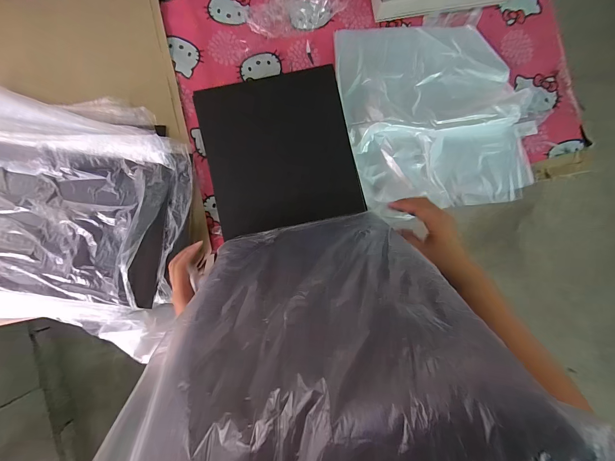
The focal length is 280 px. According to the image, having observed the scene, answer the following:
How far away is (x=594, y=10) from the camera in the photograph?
4.212 feet

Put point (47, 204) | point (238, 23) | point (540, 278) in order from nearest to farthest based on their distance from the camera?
1. point (47, 204)
2. point (238, 23)
3. point (540, 278)

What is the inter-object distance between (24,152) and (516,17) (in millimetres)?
918

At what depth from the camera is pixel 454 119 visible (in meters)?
0.504

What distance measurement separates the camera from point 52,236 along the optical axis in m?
0.474

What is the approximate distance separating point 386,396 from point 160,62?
640 mm

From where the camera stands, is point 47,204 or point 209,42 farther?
point 209,42

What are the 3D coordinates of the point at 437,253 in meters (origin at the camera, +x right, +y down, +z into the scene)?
(0.178, 0.031, 0.379)

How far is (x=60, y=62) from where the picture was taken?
21.28 inches

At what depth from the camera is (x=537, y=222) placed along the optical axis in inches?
46.58

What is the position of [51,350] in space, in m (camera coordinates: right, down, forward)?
(-1.117, 0.523, 1.206)

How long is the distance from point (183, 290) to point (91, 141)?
32.0 cm

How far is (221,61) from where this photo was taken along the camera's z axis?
0.529 meters

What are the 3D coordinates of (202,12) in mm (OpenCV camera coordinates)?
(-200, -417, 529)

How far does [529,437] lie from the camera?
14.3 cm

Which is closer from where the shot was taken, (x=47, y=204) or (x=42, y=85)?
(x=47, y=204)

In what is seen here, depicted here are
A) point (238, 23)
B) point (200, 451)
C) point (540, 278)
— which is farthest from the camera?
point (540, 278)

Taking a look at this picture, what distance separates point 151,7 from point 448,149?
61.8 centimetres

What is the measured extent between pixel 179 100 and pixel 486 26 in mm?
602

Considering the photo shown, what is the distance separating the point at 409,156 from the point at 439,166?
0.183ft

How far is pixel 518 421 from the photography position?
0.146 metres

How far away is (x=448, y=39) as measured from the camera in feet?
1.718
